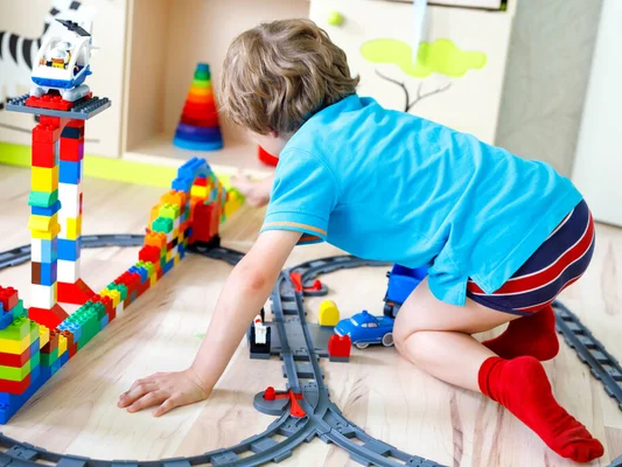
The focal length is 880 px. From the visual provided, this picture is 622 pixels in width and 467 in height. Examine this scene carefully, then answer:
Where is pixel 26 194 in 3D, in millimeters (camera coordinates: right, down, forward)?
(-584, -80, 1808)

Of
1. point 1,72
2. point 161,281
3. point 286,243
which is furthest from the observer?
point 1,72

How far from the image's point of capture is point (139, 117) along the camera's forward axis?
2.05 meters

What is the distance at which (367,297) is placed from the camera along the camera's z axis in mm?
1486

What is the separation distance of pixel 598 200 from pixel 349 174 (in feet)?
3.76

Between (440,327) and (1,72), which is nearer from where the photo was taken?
(440,327)

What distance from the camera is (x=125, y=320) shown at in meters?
1.29

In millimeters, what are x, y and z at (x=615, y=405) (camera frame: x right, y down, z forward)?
(407, 230, 1184)

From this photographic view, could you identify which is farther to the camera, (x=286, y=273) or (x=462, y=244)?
(x=286, y=273)

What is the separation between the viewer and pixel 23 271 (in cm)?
142

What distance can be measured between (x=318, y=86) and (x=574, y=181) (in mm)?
1145

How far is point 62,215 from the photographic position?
117cm

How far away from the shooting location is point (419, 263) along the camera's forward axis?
1141 mm

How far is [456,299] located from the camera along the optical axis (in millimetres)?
1136

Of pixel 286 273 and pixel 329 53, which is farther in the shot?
pixel 286 273

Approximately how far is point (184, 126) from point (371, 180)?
1.11 m

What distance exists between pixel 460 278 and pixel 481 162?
149 mm

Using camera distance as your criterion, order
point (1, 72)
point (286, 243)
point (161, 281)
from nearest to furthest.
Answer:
1. point (286, 243)
2. point (161, 281)
3. point (1, 72)

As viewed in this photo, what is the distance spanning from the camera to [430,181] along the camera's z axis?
1087mm

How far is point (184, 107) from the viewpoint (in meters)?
2.11

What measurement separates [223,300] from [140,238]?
0.62 meters

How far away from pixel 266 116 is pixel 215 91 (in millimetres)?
1172

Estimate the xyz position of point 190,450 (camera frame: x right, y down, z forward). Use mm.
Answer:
(-132, 238, 972)
